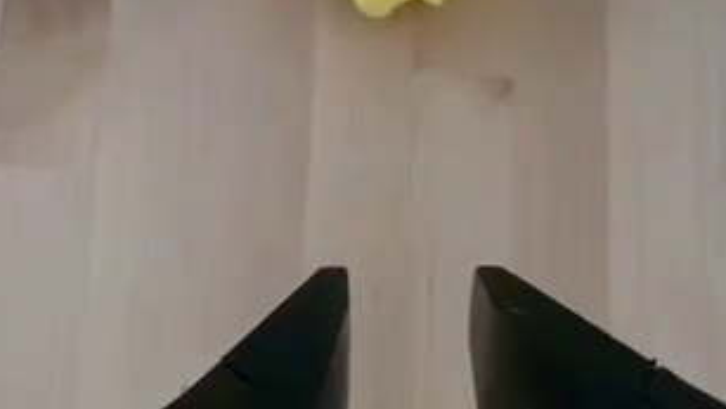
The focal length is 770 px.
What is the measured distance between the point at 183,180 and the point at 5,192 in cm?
7.6

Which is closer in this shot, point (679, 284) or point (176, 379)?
point (176, 379)

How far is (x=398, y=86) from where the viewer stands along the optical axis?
35.5 cm

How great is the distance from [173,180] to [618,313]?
0.691 feet

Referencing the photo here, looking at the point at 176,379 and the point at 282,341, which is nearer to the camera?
the point at 282,341

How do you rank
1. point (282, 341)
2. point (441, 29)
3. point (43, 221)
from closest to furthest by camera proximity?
1. point (282, 341)
2. point (43, 221)
3. point (441, 29)

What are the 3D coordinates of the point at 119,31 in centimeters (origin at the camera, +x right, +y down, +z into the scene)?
(-11.0, -7.8, 34.0)

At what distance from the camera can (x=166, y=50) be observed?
0.34 metres

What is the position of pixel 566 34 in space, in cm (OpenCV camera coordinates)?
(9.7, -8.2, 37.0)

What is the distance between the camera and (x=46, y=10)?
33.6cm

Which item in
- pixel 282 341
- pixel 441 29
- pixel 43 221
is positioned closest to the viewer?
pixel 282 341

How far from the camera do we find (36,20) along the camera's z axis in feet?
1.10

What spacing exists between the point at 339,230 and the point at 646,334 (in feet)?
0.49

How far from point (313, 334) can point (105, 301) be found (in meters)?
0.27

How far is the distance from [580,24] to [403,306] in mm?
161

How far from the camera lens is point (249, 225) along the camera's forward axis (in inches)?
13.31

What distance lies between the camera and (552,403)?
0.256ft

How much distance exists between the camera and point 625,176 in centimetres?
36.5

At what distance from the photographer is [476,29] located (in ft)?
1.19

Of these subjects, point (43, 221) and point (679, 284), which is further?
point (679, 284)

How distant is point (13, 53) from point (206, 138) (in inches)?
3.70

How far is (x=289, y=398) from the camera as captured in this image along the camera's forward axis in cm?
6.8

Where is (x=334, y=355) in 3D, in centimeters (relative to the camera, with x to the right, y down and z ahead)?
(-0.3, 1.6, 8.0)
